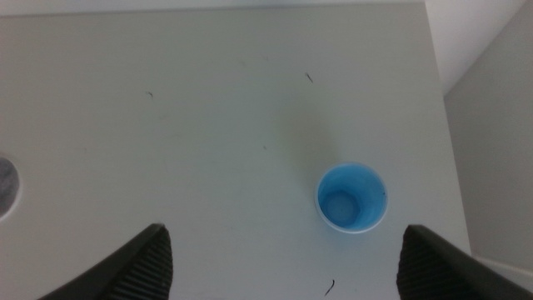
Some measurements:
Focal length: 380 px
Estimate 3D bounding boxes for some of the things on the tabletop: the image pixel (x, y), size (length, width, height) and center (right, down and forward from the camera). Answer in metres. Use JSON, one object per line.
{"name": "blue plastic cup", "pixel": [351, 197], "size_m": [0.067, 0.059, 0.067], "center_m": [0.088, 0.055, 0.406]}

